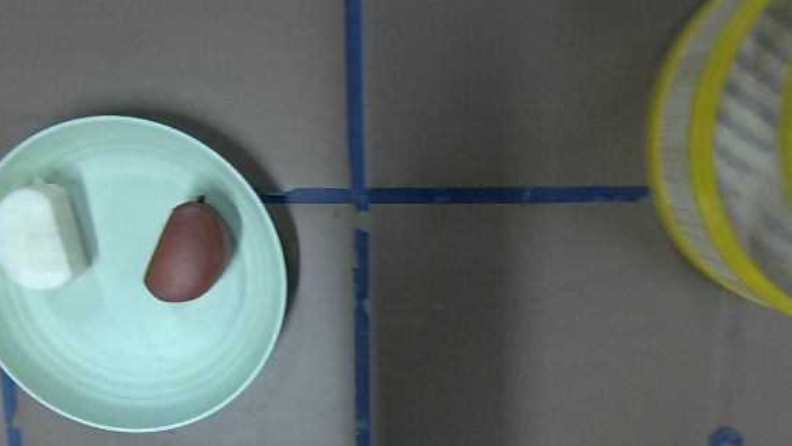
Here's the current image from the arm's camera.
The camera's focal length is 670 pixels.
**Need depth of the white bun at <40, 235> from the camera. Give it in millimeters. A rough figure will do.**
roughly 404 mm

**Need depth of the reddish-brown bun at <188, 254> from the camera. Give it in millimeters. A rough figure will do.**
roughly 395 mm

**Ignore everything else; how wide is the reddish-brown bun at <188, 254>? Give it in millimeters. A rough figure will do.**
roughly 45 mm

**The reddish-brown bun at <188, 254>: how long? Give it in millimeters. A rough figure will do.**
roughly 63 mm

